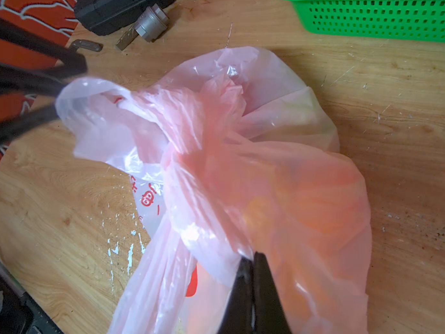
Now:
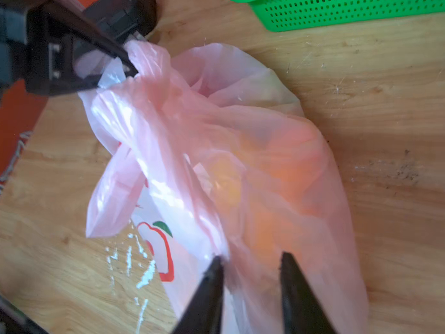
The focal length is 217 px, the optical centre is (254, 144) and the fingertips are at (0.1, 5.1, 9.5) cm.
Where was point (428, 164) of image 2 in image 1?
out of view
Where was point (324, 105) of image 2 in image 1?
[361, 134]
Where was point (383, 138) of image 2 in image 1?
[425, 188]
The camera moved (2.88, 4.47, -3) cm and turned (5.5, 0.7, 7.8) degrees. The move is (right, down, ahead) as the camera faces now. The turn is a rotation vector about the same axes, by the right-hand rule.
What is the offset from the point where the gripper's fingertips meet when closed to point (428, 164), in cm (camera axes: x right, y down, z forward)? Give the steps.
Same point in image 1: out of view, so can't triangulate
Estimated depth ≈ 21.9 cm
Right of the camera ≈ 17.7 cm
Down from the camera ≈ 1.9 cm
From the fingertips = (right, down, depth) - fingertips = (17.7, 1.9, 21.9) - (0.1, 5.1, 9.5) = (17.6, -3.2, 12.4) cm
Between the fingers? no
